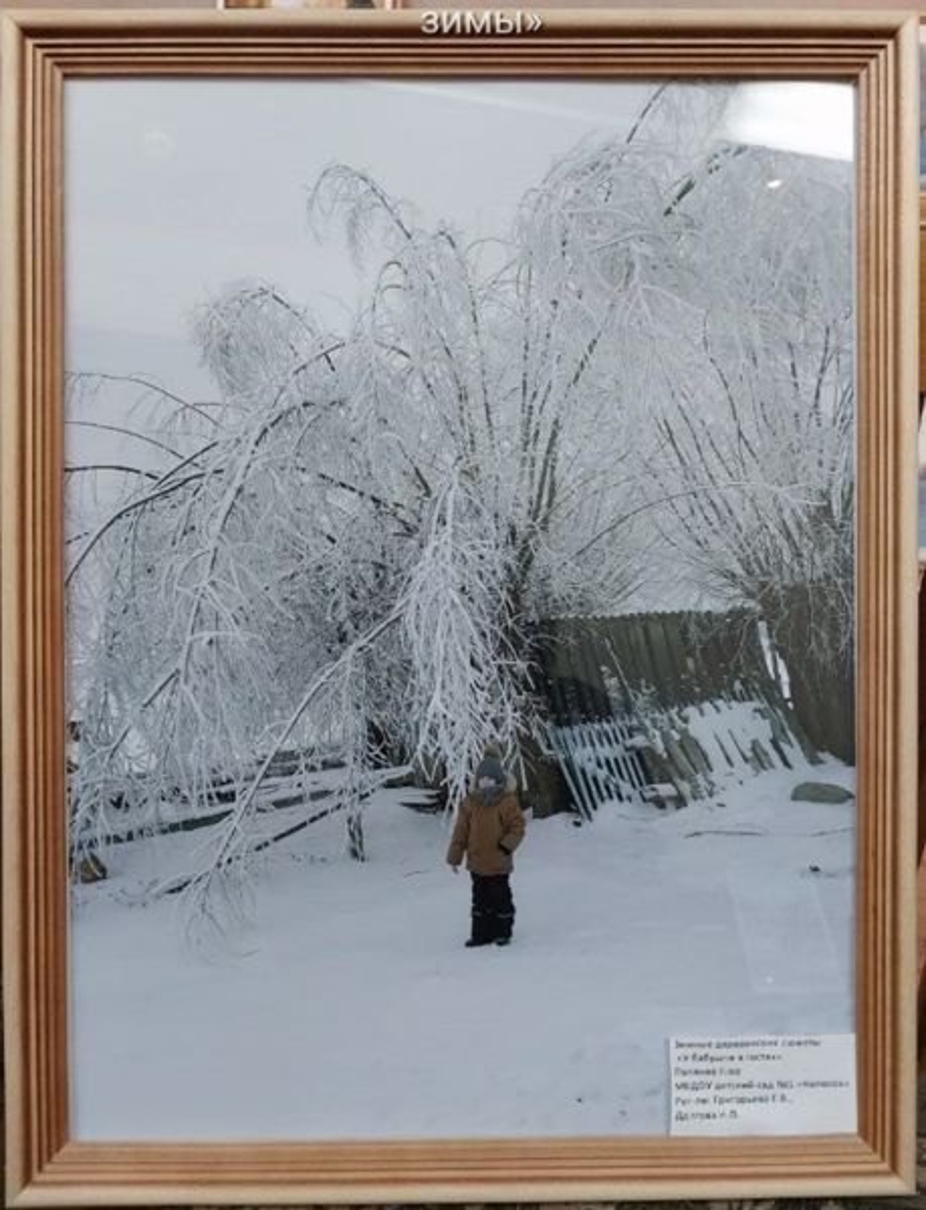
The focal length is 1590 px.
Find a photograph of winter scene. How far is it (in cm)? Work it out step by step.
Location: (452, 595)
Edges: (404, 1136), (493, 87)
Apparent span = √((493 − 404)² + (1136 − 87)²) = 1053 px
Real span ≈ 39.6 cm
Depth = focal length × real span ÷ apparent span = 1590 × 39.6 ÷ 1053 = 59.8 cm
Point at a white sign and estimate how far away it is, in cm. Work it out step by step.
Location: (763, 1085)
Edges: (672, 1087), (854, 1081)
Apparent span = √((854 − 672)² + (1087 − 1081)²) = 182 px
Real span ≈ 6.9 cm
Depth = focal length × real span ÷ apparent span = 1590 × 6.9 ÷ 182 = 60.3 cm
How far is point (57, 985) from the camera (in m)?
0.595
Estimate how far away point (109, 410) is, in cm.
59.3
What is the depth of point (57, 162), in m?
0.587
